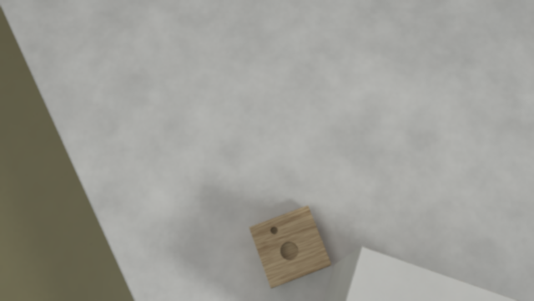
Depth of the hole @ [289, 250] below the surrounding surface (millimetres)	12
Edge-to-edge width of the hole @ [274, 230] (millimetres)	8
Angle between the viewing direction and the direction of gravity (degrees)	16
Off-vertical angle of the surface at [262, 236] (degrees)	90
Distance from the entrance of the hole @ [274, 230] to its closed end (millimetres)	12
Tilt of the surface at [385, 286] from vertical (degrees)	90
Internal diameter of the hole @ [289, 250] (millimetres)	19
